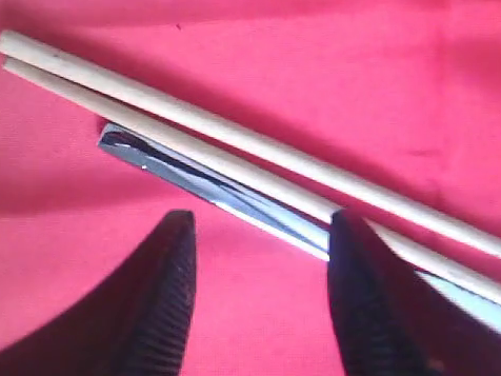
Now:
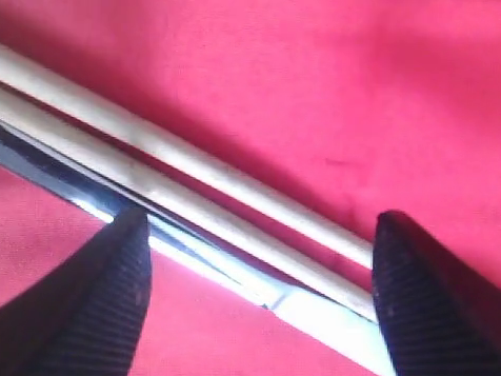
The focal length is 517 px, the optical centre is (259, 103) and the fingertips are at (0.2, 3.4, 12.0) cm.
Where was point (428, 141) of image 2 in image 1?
[494, 125]
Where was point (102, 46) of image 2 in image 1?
[227, 83]
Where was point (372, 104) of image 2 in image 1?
[440, 100]
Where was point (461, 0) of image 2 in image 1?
out of view
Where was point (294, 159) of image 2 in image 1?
[384, 154]
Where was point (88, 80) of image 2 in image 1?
[219, 109]
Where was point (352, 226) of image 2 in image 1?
[440, 207]
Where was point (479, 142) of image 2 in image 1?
out of view
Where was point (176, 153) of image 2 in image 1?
[288, 158]
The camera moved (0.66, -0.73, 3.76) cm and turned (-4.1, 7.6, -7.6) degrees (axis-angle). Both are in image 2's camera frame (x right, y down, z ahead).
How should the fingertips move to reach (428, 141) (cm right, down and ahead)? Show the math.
Match in image 1: (494, 125)
Lens distortion: small
Without the rotation = (494, 125) rotated by (4.1, -7.6, 7.6) degrees = (413, 113)
Disparity in y = 113 - 141 = -28 px
Pixels from centre = 113 - 103 = 10 px
Depth = (focal length * move down - pixels from centre * move ahead) / disparity = (517 * (-0.73) - 10 * 3.76) / (-28) = (-377.41 - 37.6) / (-28) = -415.01 / (-28) = 14.8 cm
Right of the camera = (x - centre x) * depth / focal length = (428 - 259) * 14.8 / 517 = 4.8 cm
Down from the camera = (y - centre y) * depth / focal length = (141 - 103) * 14.8 / 517 = 1.1 cm
Offset = (right, down, depth) - fingertips = (4.8, 1.1, 14.8) - (0.2, 3.4, 12.0) = (4.6, -2.3, 2.8) cm
Between the fingers? no
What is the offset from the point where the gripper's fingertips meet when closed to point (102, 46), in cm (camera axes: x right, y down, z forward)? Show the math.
Match in image 1: (227, 83)
Lens distortion: small
Without the rotation = (227, 83) rotated by (4.1, -7.6, 7.6) degrees = (162, 36)
Disparity in x = 162 - 102 = 60 px
Pixels from centre = 162 - 259 = -97 px
Depth = (focal length * move right - pixels from centre * move ahead) / disparity = (517 * 0.66 - (-97) * 3.76) / 60 = (341.22 - (-364.72)) / 60 = 705.94 / 60 = 11.8 cm
Right of the camera = (x - centre x) * depth / focal length = (102 - 259) * 11.8 / 517 = -3.6 cm
Down from the camera = (y - centre y) * depth / focal length = (46 - 103) * 11.8 / 517 = -1.3 cm
Offset = (right, down, depth) - fingertips = (-3.6, -1.3, 11.8) - (0.2, 3.4, 12.0) = (-3.8, -4.7, -0.2) cm
Between the fingers? no
